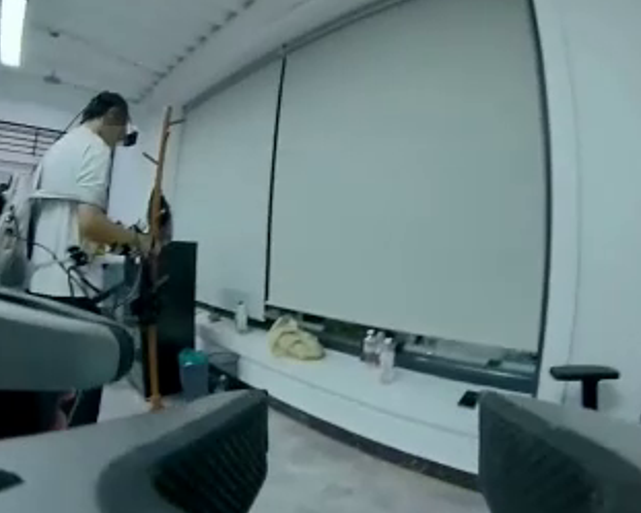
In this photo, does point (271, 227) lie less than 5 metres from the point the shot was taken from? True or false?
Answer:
true
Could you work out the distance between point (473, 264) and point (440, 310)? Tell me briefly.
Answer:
Point (473, 264) and point (440, 310) sit about 0.26 metres from each other.
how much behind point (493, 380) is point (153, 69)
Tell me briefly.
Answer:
In this image, point (153, 69) is behind point (493, 380) by roughly 1.69 metres.
